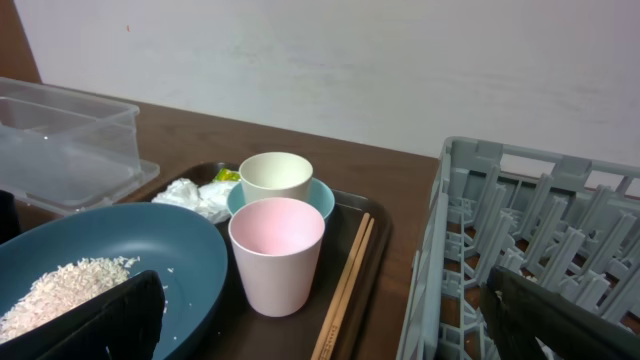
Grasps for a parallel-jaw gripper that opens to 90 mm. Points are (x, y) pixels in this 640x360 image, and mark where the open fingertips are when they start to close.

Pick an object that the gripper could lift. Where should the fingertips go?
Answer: [[221, 253], [331, 250]]

